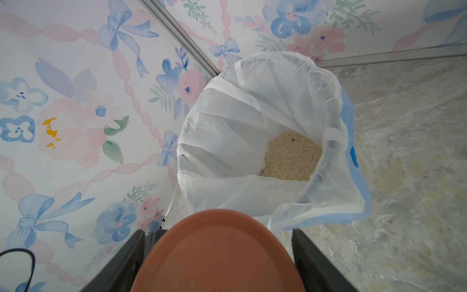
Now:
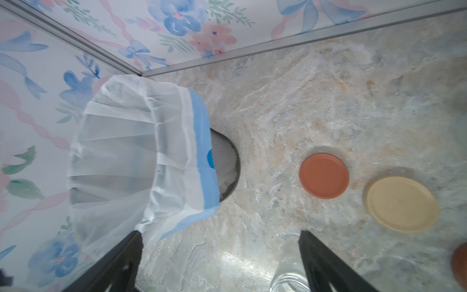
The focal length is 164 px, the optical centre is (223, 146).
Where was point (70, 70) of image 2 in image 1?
[168, 58]
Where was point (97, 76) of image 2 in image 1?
[185, 68]
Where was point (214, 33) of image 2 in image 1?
[322, 37]
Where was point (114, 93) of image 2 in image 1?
[244, 71]
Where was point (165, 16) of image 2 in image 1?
[276, 16]
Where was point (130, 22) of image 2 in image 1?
[237, 20]
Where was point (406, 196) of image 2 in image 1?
out of view
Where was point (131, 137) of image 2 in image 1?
[235, 121]
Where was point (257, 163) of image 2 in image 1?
hidden
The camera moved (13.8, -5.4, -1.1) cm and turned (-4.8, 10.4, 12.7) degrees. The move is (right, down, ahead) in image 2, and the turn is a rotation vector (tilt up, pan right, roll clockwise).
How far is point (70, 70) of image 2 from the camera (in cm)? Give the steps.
In image 1: (168, 58)
Lens distortion: small, but non-square pixels can throw off triangulation
Depth by eye ≈ 56.0 cm
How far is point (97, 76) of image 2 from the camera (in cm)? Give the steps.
In image 1: (185, 68)
Lens distortion: small, but non-square pixels can throw off triangulation
Depth by eye ≈ 63.0 cm
